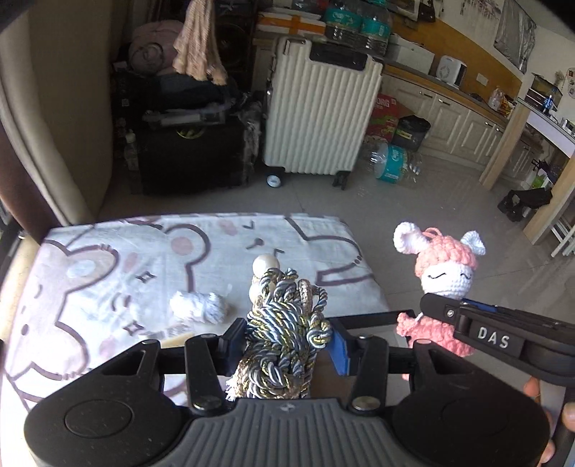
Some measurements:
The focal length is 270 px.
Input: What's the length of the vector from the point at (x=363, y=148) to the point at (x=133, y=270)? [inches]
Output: 42.3 in
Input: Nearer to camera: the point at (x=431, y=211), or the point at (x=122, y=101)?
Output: The point at (x=122, y=101)
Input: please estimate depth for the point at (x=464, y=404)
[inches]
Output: 2.1 in
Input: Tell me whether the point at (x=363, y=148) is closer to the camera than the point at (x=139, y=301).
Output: No
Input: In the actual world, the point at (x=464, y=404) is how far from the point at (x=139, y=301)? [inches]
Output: 17.7 in
